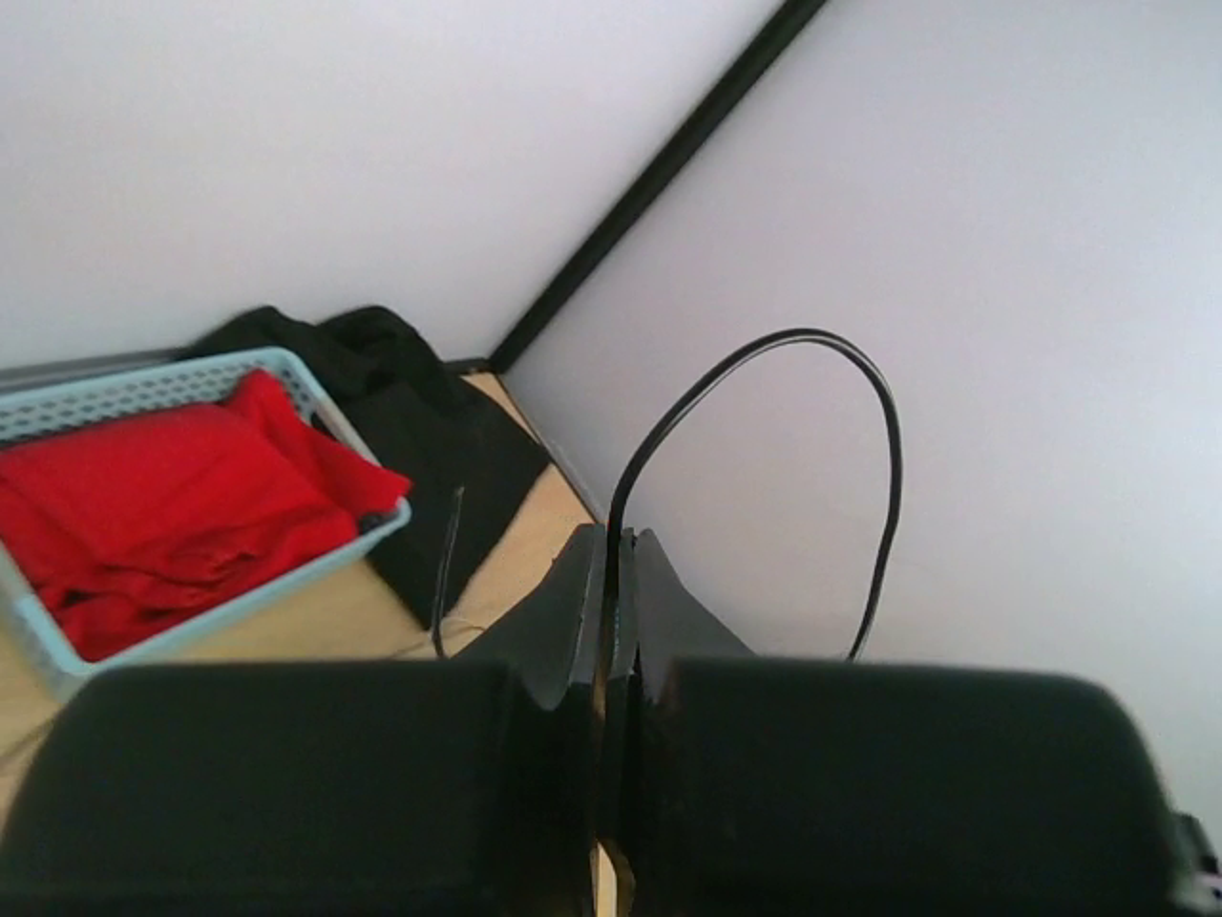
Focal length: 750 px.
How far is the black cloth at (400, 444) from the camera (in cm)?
77.4
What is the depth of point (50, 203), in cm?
48.0
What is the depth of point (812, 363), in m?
0.861
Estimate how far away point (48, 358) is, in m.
0.585
